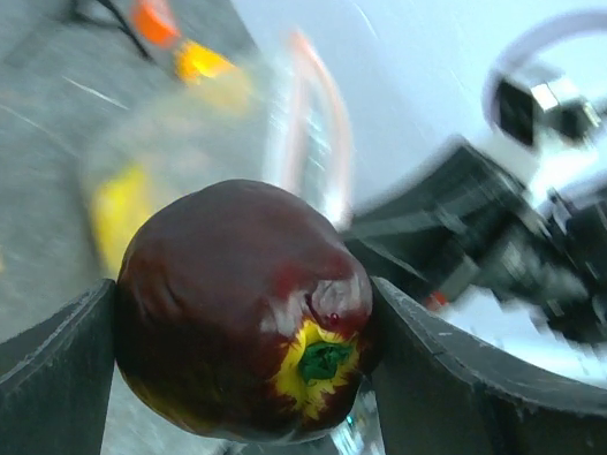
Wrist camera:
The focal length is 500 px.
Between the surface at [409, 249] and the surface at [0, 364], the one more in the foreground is the surface at [0, 364].
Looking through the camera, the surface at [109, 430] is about 6.6cm away.
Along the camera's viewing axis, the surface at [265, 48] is 86.9cm out.
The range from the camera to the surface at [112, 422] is 6.7cm.
